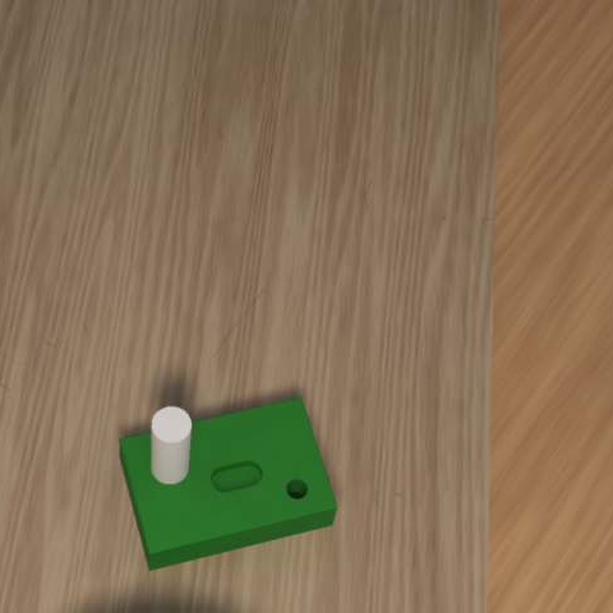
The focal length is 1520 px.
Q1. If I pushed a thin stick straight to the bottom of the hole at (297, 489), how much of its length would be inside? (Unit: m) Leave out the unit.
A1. 0.011

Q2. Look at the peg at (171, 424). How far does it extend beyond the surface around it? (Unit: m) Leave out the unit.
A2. 0.034

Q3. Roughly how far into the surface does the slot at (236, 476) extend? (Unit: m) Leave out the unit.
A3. 0.005

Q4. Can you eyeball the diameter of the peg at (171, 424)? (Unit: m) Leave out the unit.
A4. 0.013

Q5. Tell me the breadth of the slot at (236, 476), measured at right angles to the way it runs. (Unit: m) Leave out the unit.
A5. 0.010

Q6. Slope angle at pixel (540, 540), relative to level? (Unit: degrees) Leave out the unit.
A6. 0

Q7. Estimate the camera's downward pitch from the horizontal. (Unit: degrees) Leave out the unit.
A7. 60

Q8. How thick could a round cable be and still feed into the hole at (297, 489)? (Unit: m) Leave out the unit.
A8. 0.007

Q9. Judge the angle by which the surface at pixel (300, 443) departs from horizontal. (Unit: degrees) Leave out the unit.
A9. 0

